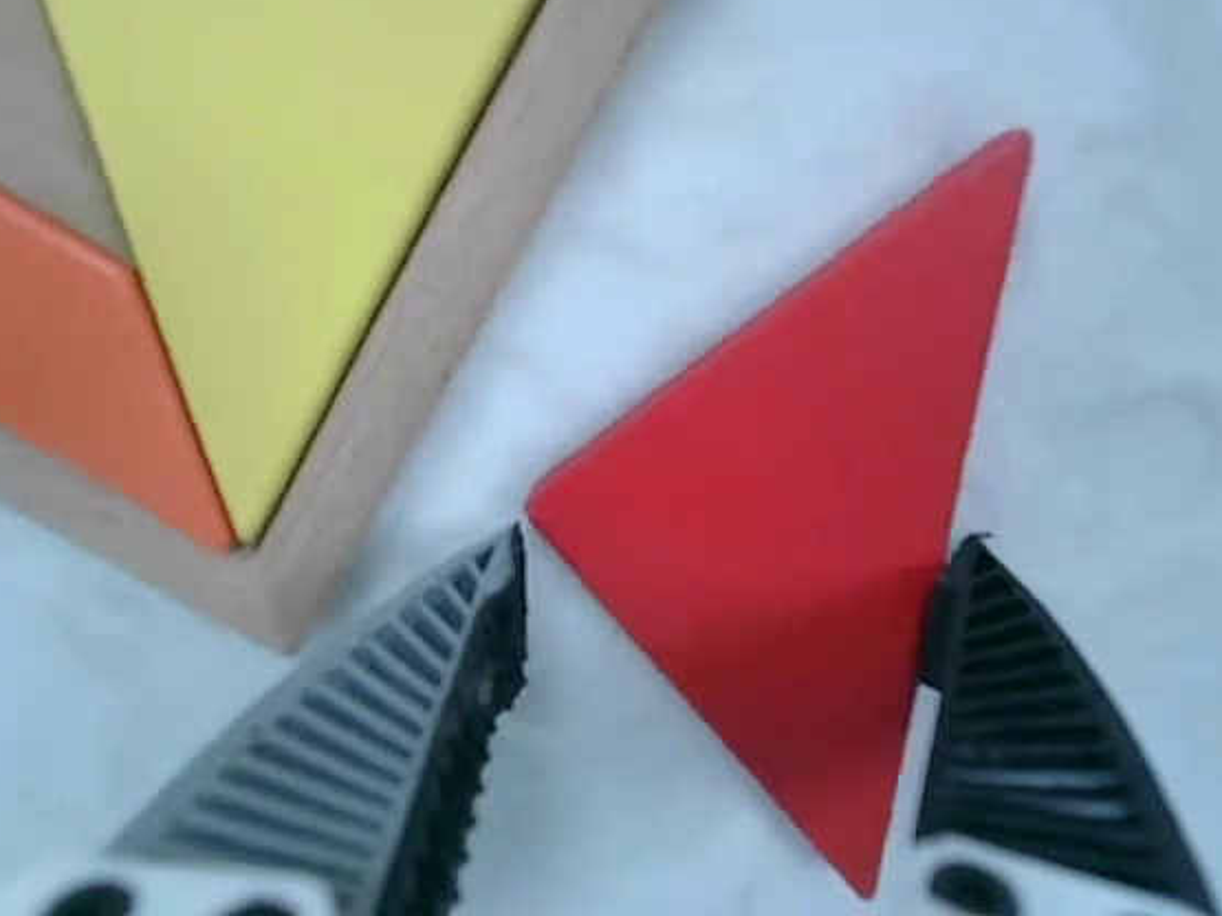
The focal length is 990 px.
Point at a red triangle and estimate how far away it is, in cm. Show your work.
Location: (760, 518)
Edge pixels: (597, 439), (950, 515)
Size in pixels = √((950 − 597)² + (515 − 439)²) = 361 px
Actual size ≈ 4.2 cm
Depth = focal length × actual size ÷ size in pixels = 990 × 4.2 ÷ 361 = 11.5 cm
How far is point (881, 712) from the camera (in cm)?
12.5
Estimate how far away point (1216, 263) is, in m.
0.112
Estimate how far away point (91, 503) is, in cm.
12.9
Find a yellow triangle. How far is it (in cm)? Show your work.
Location: (289, 34)
Edge pixels: (46, 0), (428, 201)
Size in pixels = √((428 − 46)² + (201 − 0)²) = 432 px
Actual size ≈ 4.8 cm
Depth = focal length × actual size ÷ size in pixels = 990 × 4.8 ÷ 432 = 11.0 cm
